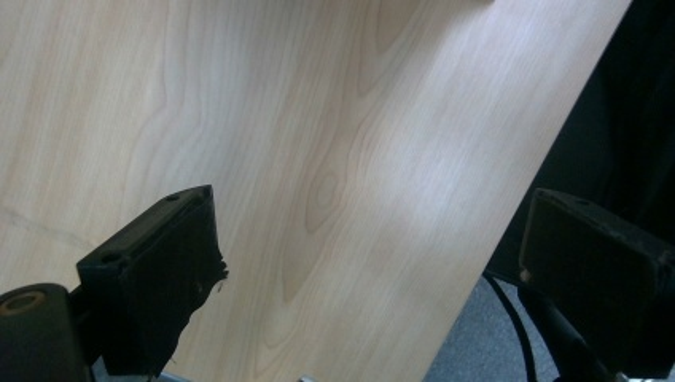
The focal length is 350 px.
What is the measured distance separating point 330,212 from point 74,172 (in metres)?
0.183

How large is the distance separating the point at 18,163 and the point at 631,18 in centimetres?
42.1

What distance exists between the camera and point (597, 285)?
0.233 feet

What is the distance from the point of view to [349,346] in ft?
0.856

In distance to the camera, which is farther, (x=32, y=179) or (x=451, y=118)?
(x=32, y=179)

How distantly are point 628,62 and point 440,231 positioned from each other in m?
0.167

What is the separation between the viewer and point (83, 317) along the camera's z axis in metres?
0.060

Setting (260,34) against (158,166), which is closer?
(260,34)

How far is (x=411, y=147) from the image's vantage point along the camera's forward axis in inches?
8.89

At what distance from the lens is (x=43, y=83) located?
229 millimetres

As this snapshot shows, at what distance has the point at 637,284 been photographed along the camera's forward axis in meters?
0.063

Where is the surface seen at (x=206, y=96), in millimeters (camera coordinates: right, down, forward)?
(-86, -62, 226)

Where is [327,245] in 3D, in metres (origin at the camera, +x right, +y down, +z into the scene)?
(-0.007, 0.038, 0.244)

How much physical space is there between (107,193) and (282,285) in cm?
14.1

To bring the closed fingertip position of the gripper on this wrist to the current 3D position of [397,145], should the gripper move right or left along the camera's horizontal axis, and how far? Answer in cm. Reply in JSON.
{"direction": "right", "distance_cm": 2.9}

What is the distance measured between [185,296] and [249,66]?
177mm

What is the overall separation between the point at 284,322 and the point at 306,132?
14.2 cm

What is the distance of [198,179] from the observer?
23.8cm

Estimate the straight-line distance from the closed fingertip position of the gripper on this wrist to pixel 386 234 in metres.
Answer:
0.131

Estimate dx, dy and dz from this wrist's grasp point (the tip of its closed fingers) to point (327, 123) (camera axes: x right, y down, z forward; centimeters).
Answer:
(-1.6, -5.2, 11.2)

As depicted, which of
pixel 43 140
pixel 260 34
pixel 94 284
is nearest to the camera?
pixel 94 284

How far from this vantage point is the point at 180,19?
216mm

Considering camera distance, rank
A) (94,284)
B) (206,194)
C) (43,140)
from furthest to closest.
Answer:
(43,140), (206,194), (94,284)

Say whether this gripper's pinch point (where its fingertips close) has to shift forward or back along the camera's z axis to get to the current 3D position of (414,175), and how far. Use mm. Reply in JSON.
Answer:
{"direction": "forward", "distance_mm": 116}

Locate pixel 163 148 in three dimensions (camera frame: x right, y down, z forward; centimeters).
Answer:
(-11.9, -2.9, 23.5)

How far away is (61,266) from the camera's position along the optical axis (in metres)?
0.259
